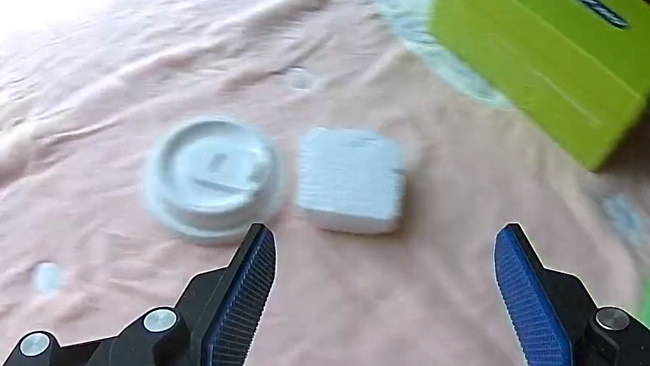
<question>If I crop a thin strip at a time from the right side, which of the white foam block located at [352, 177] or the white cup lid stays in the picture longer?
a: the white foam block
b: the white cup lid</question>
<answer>b: the white cup lid</answer>
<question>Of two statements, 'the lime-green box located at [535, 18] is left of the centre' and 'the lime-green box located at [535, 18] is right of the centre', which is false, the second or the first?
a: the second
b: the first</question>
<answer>b: the first</answer>
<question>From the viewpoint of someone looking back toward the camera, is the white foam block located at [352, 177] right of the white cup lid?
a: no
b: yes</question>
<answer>a: no</answer>
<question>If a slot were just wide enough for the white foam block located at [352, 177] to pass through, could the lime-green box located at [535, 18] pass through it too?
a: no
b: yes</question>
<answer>a: no</answer>
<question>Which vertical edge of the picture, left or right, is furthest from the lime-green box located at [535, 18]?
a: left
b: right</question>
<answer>a: left</answer>
